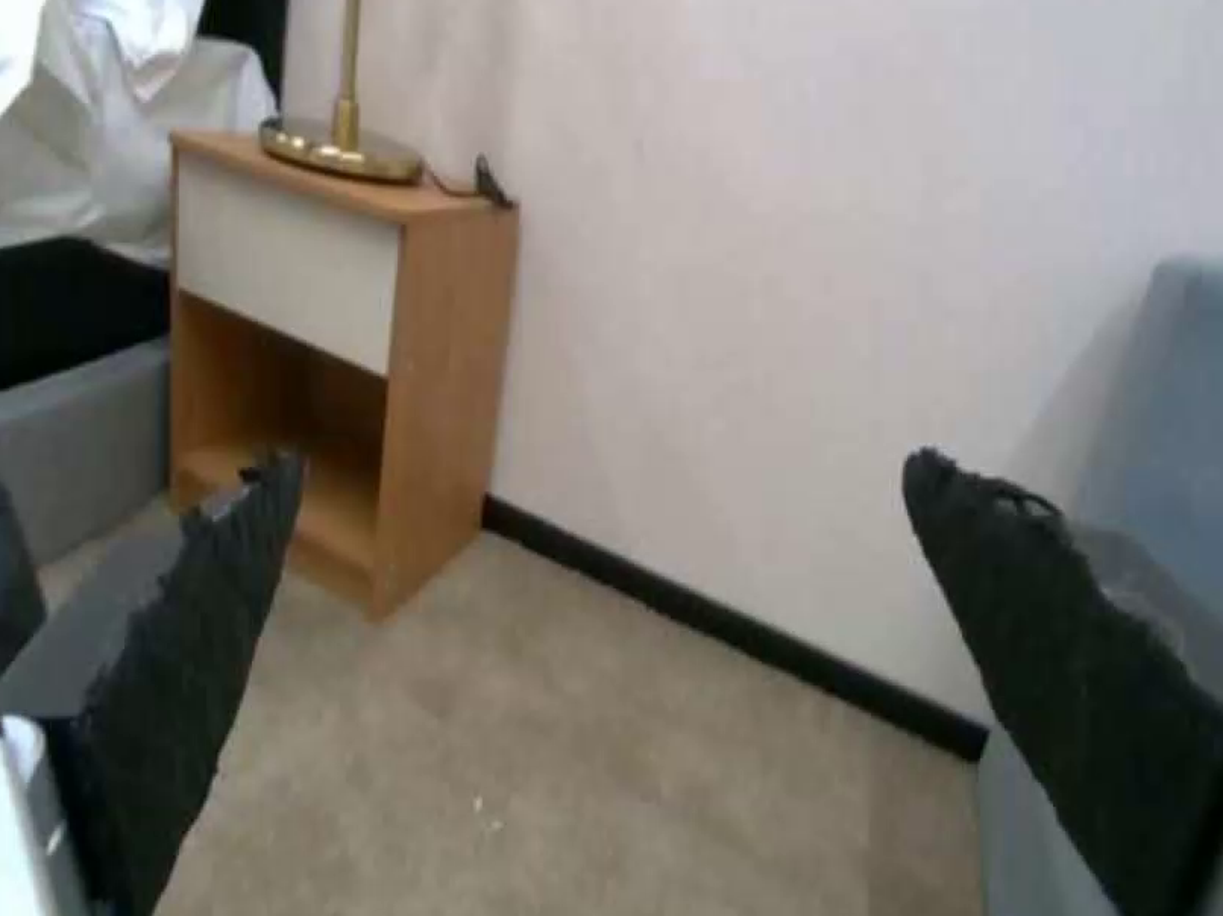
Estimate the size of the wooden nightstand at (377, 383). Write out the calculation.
Real size ≈ 49.8 cm
Edges: (171, 361), (498, 397)
Size in the image = √((498 − 171)² + (397 − 361)²) = 329 px
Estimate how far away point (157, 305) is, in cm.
113.1
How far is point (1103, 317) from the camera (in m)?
0.912
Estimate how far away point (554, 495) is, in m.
1.263
